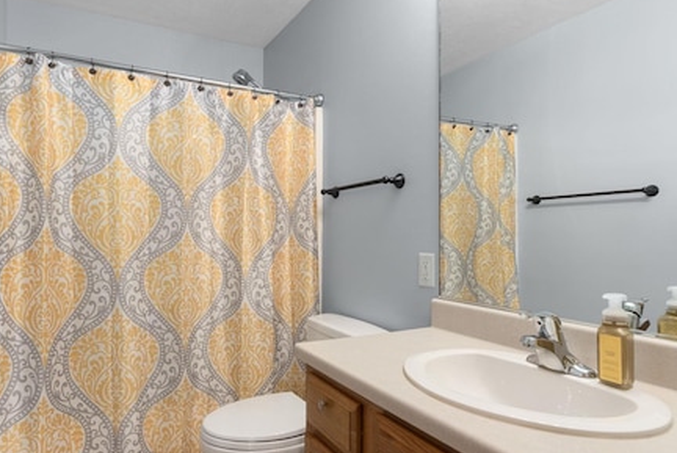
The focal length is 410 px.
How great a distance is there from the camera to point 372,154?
70.6 inches

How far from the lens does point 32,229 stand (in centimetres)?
144

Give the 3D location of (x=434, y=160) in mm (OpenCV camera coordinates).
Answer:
(329, -231, 1511)

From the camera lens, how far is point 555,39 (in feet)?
3.82

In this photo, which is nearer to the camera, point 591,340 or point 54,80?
point 591,340

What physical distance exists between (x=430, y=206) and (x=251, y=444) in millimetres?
1042

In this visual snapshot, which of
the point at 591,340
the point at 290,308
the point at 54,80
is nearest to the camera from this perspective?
the point at 591,340

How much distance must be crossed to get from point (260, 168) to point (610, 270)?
4.70 feet

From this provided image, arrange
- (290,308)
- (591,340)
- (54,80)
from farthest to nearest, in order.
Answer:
(290,308) → (54,80) → (591,340)

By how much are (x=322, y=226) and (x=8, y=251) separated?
1.37m

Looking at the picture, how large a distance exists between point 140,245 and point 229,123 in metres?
0.71

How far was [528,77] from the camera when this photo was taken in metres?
1.23

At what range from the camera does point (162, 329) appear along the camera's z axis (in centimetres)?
170

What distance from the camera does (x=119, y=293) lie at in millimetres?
1599

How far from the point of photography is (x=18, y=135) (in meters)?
1.43

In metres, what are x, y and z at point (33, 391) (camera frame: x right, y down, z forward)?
(-1.17, 0.63, 1.40)

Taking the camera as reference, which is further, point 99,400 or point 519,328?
point 99,400

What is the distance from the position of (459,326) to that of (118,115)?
156cm

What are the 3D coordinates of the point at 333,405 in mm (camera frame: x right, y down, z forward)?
(-20, 451, 1020)

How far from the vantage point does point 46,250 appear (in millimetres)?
1454

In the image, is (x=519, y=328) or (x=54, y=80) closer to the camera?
(x=519, y=328)

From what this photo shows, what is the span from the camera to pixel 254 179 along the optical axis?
6.43 ft

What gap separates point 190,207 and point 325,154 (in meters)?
0.75
